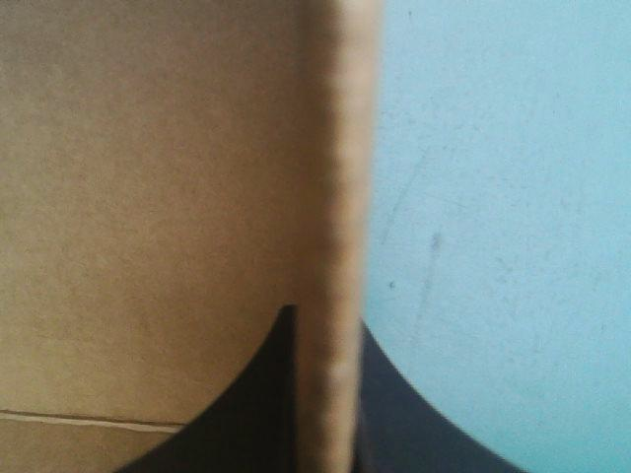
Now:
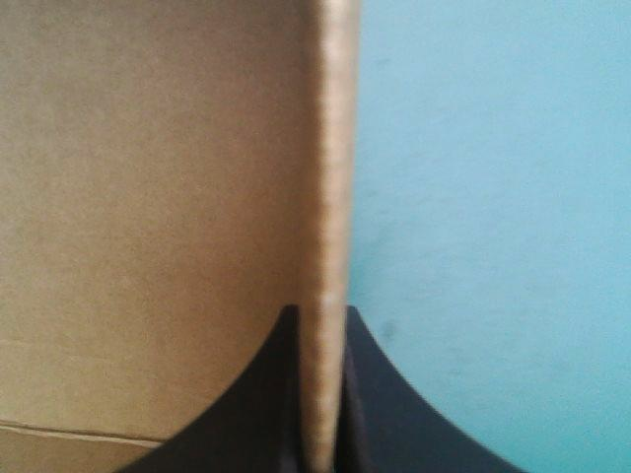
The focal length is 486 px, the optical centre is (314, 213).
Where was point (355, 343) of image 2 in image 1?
on the gripper
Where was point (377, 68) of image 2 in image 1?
[415, 13]
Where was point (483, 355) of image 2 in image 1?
[514, 266]
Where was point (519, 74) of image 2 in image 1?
[539, 18]
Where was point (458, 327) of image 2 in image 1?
[491, 241]
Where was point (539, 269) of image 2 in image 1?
[563, 189]
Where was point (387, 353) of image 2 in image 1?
[427, 263]
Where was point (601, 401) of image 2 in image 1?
[624, 310]
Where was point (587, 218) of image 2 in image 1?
[604, 143]
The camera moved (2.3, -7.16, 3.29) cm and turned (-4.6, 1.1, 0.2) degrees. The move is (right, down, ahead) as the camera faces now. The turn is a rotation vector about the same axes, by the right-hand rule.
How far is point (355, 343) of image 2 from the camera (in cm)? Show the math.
Match in image 1: it moves with the camera, so can't triangulate
Estimated depth ≈ 9.8 cm
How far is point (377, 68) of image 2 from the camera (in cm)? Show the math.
Match in image 1: (415, 13)
Lens distortion: small
Corrected for the turn = (415, 13) rotated by (4.6, -1.1, -0.2) degrees = (408, -34)
Shift in y = -34 − 68 = -102 px
Pixels from centre = -34 − 213 = -247 px
Depth = (focal length × move down − pixels from centre × move ahead) / shift = (486 × (-7.16) − (-247) × 3.29) / (-102) = (-3479.76 − (-812.63)) / (-102) = -2667.13 / (-102) = 26.1 cm
